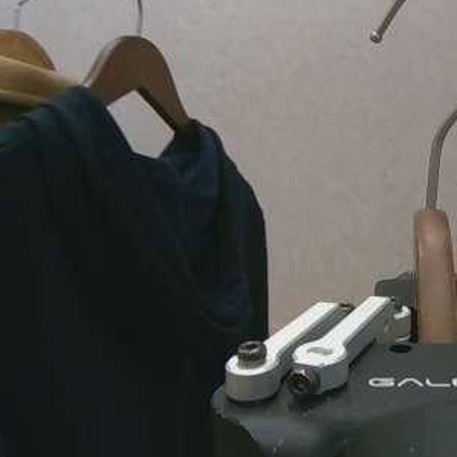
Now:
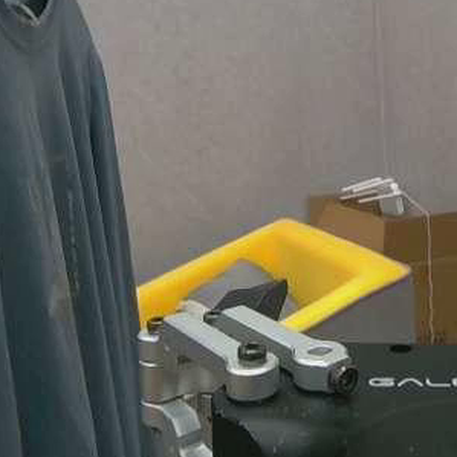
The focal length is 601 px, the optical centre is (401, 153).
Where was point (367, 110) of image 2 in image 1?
out of view
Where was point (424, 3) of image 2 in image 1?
out of view
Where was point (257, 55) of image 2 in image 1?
out of view
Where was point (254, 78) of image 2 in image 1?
[454, 184]
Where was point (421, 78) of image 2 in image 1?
out of view
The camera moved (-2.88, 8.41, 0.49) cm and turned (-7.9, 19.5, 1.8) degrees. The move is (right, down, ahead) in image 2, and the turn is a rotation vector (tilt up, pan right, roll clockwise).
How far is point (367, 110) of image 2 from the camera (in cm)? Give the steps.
Match in image 1: out of view, so can't triangulate
Depth ≈ 230.8 cm
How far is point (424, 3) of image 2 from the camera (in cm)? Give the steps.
Match in image 1: out of view, so can't triangulate
Depth ≈ 209.1 cm
